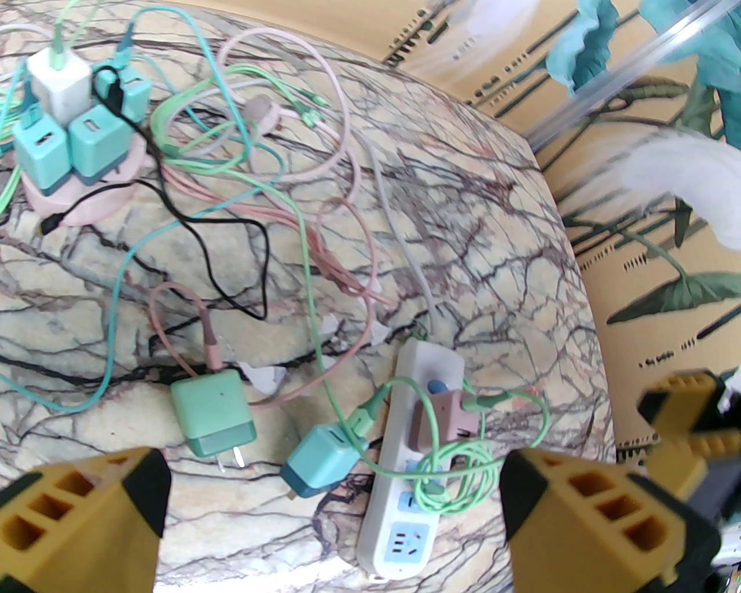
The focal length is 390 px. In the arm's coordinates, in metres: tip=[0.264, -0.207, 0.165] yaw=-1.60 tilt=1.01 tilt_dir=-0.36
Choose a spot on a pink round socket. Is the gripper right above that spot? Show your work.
Pink round socket: at (76, 197)
Spot straight below the gripper: (209, 457)
Error right in the image ≈ -0.111 m
Error up in the image ≈ 0.141 m
Image right, in the arm's axes = (cos(yaw), sin(yaw)) = (cos(-1.60), sin(-1.60)) = (-0.029, -1.000)
Image up, in the arm's axes = (-sin(yaw), cos(yaw)) = (1.000, -0.029)
Move = error right × image right + error up × image up = -0.111 × (-0.029, -1.000) + 0.141 × (1.000, -0.029) = (0.144, 0.107) m
Target = tip + move = (0.264, -0.207) + (0.144, 0.107) = (0.408, -0.100) m
Length of the move = √(0.144² + 0.107²) = 0.179 m
Lined up (within 0.02 m)? 0.179 ≥ 0.02, so no
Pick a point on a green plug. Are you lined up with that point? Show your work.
Green plug: at (214, 412)
Spot straight below the gripper: (209, 457)
Error right in the image ≈ 0.000 m
Error up in the image ≈ 0.026 m
Image right, in the arm's axes = (cos(yaw), sin(yaw)) = (cos(-1.60), sin(-1.60)) = (-0.029, -1.000)
Image up, in the arm's axes = (-sin(yaw), cos(yaw)) = (1.000, -0.029)
Move = error right × image right + error up × image up = 0.000 × (-0.029, -1.000) + 0.026 × (1.000, -0.029) = (0.026, -0.001) m
Target = tip + move = (0.264, -0.207) + (0.026, -0.001) = (0.290, -0.208) m
Length of the move = √(0.026² + (-0.001)²) = 0.026 m
Lined up (within 0.02 m)? 0.026 ≥ 0.02, so no
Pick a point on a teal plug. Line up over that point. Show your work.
Teal plug: at (321, 464)
Spot straight below the gripper: (209, 457)
Error right in the image ≈ 0.061 m
Error up in the image ≈ -0.001 m
Image right, in the arm's axes = (cos(yaw), sin(yaw)) = (cos(-1.60), sin(-1.60)) = (-0.029, -1.000)
Image up, in the arm's axes = (-sin(yaw), cos(yaw)) = (1.000, -0.029)
Move = error right × image right + error up × image up = 0.061 × (-0.029, -1.000) + (-0.001) × (1.000, -0.029) = (-0.003, -0.061) m
Target = tip + move = (0.264, -0.207) + (-0.003, -0.061) = (0.261, -0.268) m
Length of the move = √((-0.003)² + (-0.061)²) = 0.061 m
Lined up already (within 0.02 m)? 0.061 ≥ 0.02, so no
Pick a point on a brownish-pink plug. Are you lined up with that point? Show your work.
Brownish-pink plug: at (443, 420)
Spot straight below the gripper: (209, 457)
Error right in the image ≈ 0.133 m
Error up in the image ≈ 0.023 m
Image right, in the arm's axes = (cos(yaw), sin(yaw)) = (cos(-1.60), sin(-1.60)) = (-0.029, -1.000)
Image up, in the arm's axes = (-sin(yaw), cos(yaw)) = (1.000, -0.029)
Move = error right × image right + error up × image up = 0.133 × (-0.029, -1.000) + 0.023 × (1.000, -0.029) = (0.019, -0.134) m
Target = tip + move = (0.264, -0.207) + (0.019, -0.134) = (0.283, -0.341) m
Length of the move = √(0.019² + (-0.134)²) = 0.135 m
Lined up (within 0.02 m)? 0.135 ≥ 0.02, so no
